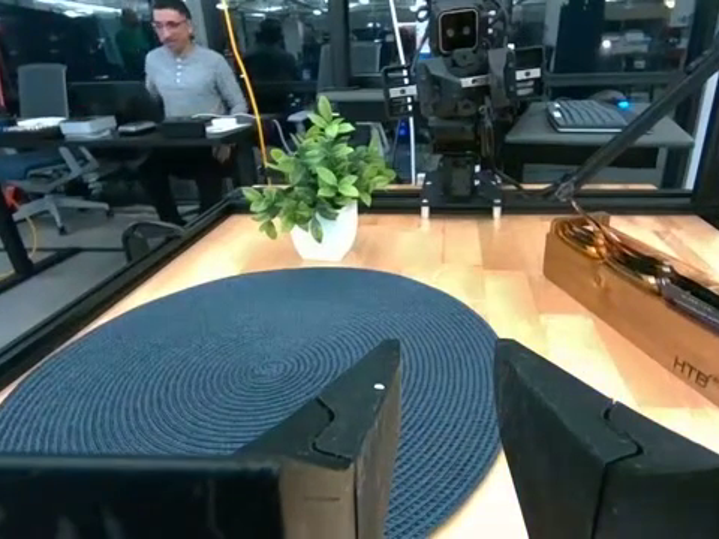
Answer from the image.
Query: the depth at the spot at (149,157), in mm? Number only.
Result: 2199
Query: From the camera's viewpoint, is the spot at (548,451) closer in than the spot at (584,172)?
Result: yep
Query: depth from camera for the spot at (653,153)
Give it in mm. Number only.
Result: 875
